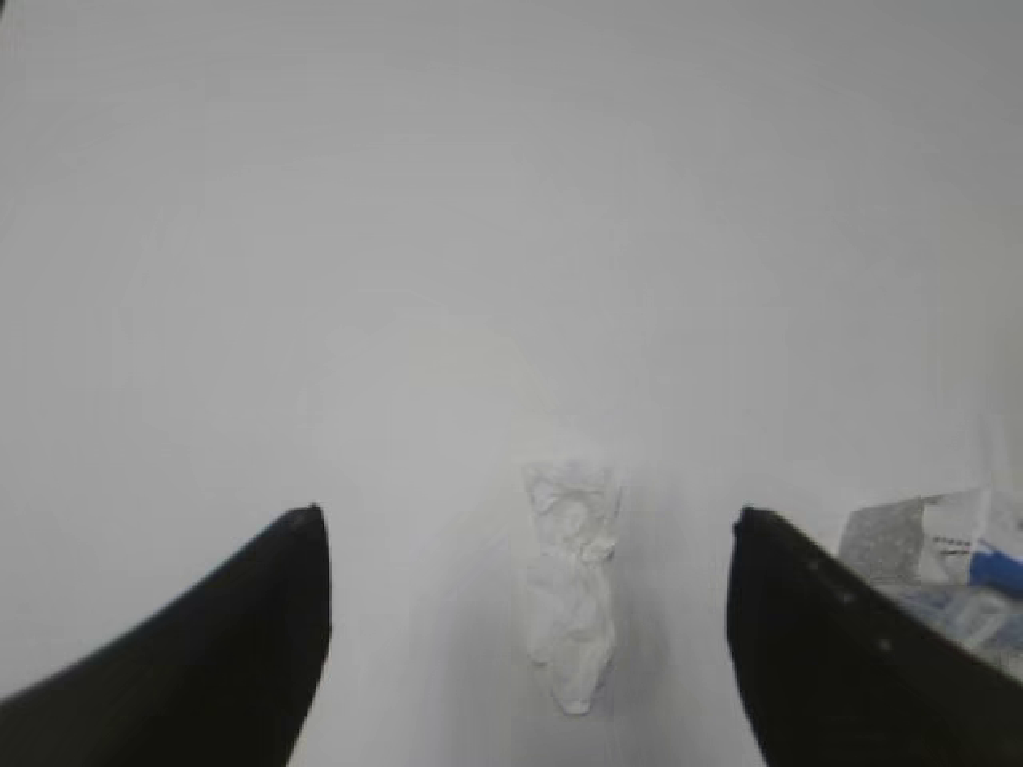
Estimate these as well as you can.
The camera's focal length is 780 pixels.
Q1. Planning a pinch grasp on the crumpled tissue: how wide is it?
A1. about 0.037 metres

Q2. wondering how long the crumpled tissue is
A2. about 0.105 metres

